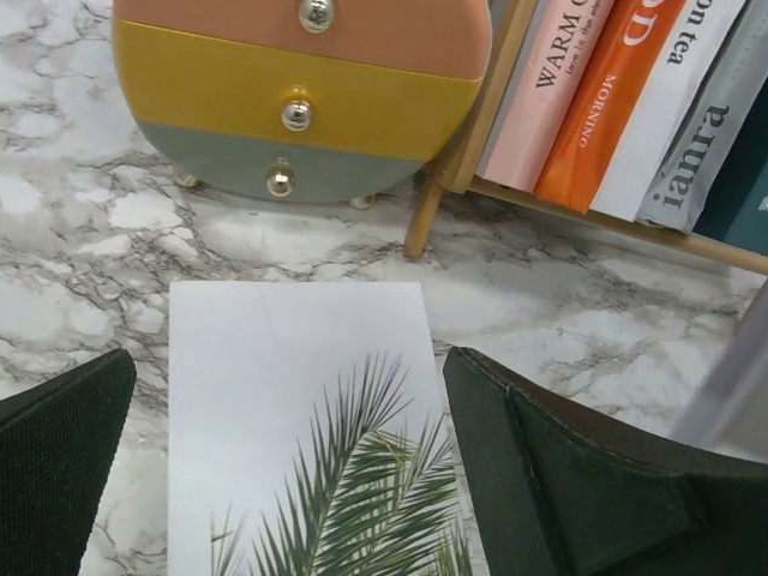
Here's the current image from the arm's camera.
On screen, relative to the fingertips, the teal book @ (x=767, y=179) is higher.
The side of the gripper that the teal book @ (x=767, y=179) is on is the right.
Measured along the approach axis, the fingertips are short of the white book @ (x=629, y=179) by 19.5 cm.
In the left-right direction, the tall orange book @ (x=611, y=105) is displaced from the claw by 19.0 cm right.
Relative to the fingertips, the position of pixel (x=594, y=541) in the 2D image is lower.
